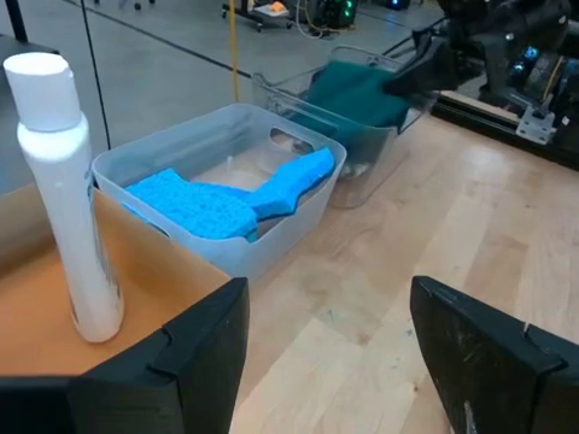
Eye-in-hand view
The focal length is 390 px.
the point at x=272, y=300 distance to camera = 323 mm.
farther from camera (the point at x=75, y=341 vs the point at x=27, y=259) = The point at x=27, y=259.
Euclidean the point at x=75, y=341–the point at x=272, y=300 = 146 mm.
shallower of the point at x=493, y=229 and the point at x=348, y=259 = The point at x=348, y=259.
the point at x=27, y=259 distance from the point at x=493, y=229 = 476 mm.
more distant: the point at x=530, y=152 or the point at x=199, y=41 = The point at x=199, y=41.
